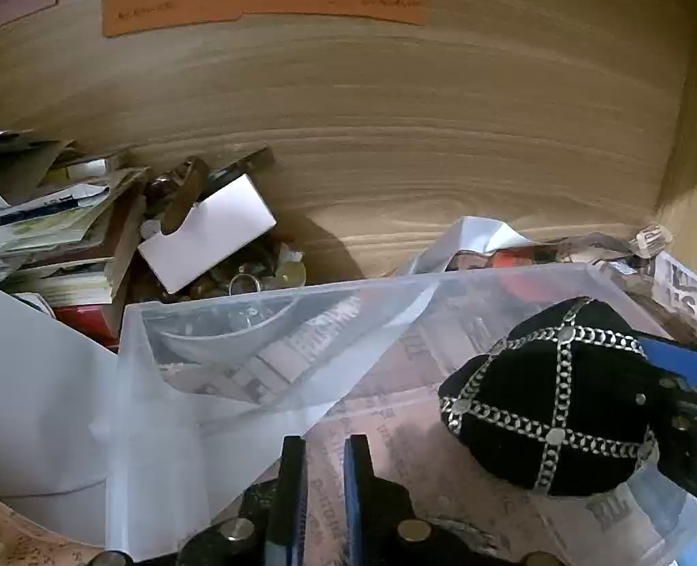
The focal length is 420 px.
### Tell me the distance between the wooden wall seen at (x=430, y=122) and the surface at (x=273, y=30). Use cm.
roughly 13.0 centimetres

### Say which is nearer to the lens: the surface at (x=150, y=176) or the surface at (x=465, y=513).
the surface at (x=465, y=513)

